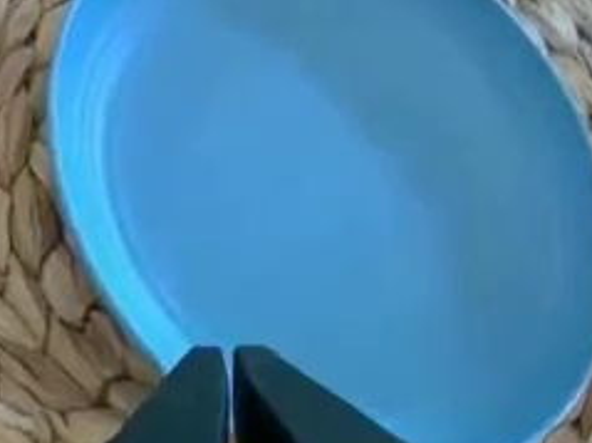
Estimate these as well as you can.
Input: what depth is the spot at (x=35, y=340) at
Output: About 21.5cm
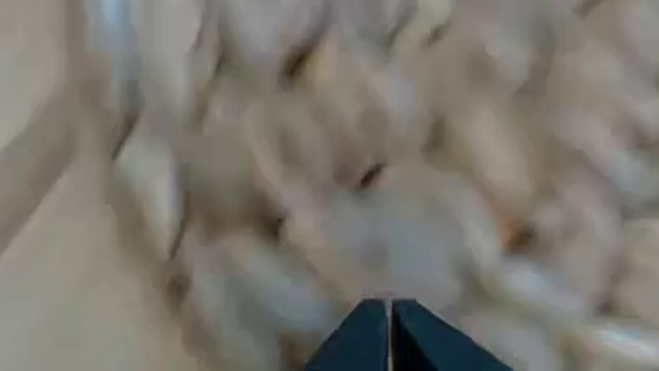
Input: what depth is the spot at (x=450, y=94) at
Output: About 13.9cm
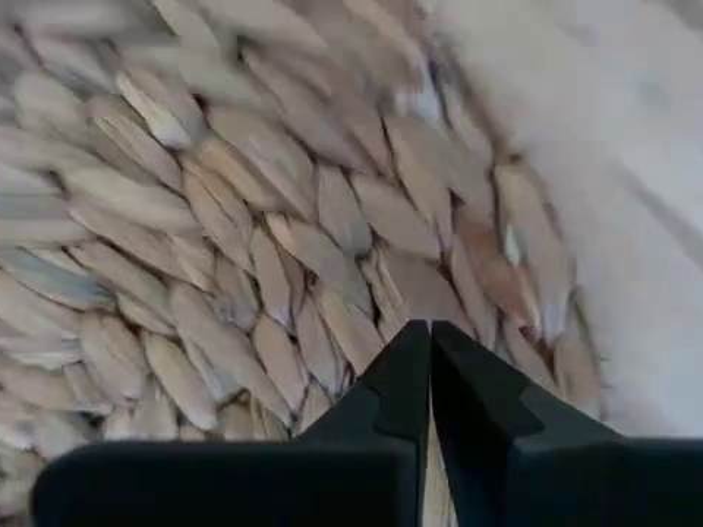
Input: what depth is the spot at (x=195, y=407) at
Output: About 13.1cm
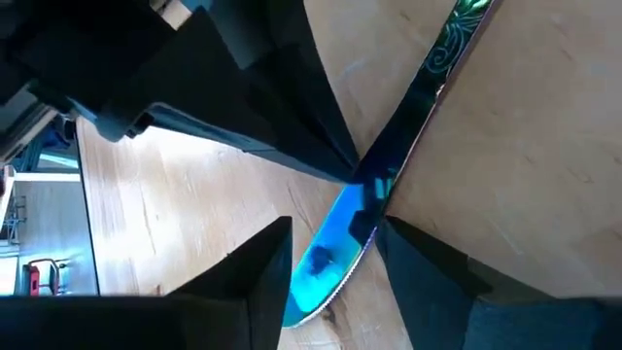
Input: what depth is the spot at (x=604, y=121) at
Output: About 7.0cm
